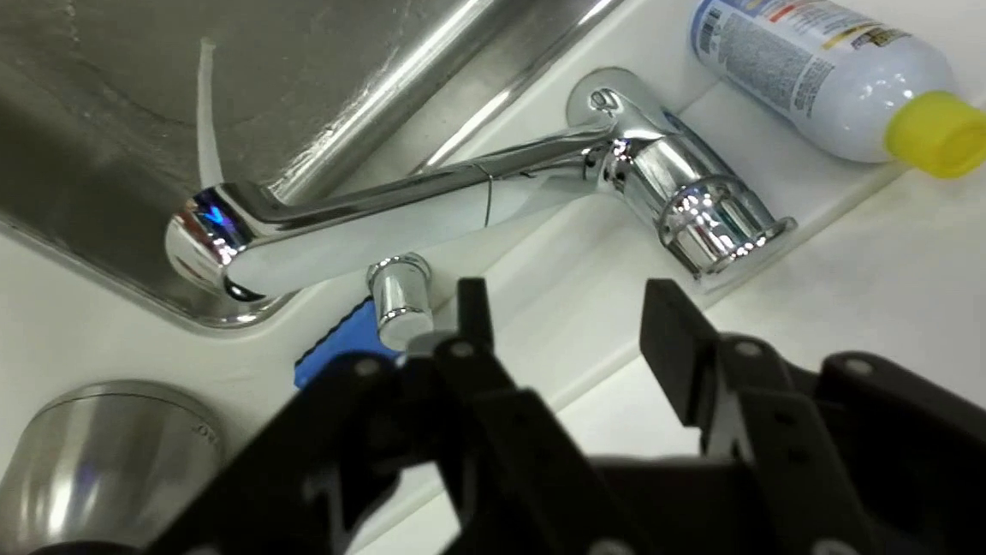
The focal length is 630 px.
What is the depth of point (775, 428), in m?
0.094
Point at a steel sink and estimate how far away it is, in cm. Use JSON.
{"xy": [292, 33], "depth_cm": 52.3}
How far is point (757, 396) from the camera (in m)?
0.102
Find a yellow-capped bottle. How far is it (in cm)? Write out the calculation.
Location: (822, 70)
Opposite edges: (818, 145), (869, 18)
Apparent span = √((869 - 818)² + (145 - 18)²) = 137 px
Real span ≈ 6.6 cm
Distance from the camera = focal length · real span / apparent span = 630 · 6.6 / 137 = 30.4 cm
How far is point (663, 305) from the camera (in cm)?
15.3
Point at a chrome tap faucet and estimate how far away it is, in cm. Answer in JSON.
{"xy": [454, 204], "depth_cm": 32.3}
